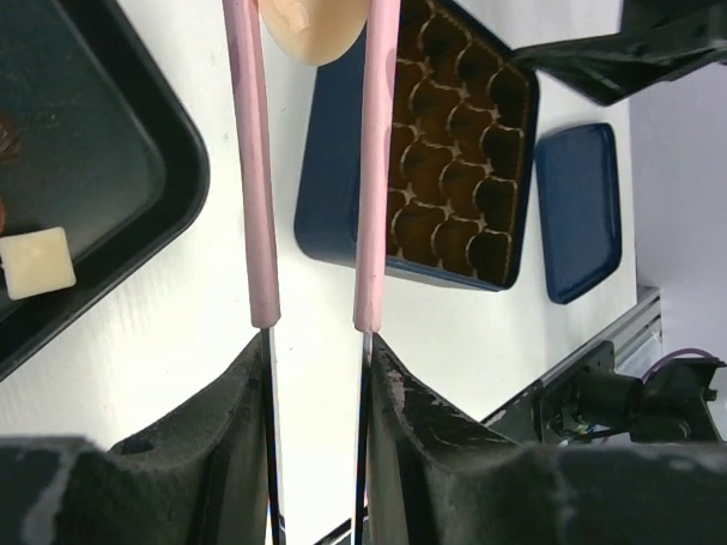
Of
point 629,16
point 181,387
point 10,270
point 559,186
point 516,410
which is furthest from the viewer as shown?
point 559,186

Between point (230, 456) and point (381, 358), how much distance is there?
53 millimetres

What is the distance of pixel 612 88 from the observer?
0.36 meters

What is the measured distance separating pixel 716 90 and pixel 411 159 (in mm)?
608

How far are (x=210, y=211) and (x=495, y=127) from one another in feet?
0.78

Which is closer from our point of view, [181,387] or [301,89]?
[181,387]

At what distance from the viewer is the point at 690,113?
29.67 inches

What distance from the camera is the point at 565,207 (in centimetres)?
60.1

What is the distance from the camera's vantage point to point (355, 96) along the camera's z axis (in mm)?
311

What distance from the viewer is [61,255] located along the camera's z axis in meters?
0.22

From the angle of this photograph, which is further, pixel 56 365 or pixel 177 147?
pixel 177 147

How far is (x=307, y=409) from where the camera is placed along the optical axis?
34.9cm

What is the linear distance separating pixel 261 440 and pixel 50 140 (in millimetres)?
207

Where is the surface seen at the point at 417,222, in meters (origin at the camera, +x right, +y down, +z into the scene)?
(0.036, -0.034, 0.354)

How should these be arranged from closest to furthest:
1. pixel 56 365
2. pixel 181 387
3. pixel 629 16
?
pixel 56 365, pixel 181 387, pixel 629 16

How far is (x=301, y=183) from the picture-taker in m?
0.34

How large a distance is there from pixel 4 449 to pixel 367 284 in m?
0.09

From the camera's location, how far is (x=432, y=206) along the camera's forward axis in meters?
0.36

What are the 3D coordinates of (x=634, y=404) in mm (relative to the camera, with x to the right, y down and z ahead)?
(284, 139, 566)

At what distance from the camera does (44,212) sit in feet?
0.76

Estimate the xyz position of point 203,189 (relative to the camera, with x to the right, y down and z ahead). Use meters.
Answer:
(-0.084, -0.043, 0.264)

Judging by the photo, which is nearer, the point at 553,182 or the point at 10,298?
the point at 10,298

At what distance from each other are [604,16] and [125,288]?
0.66 m
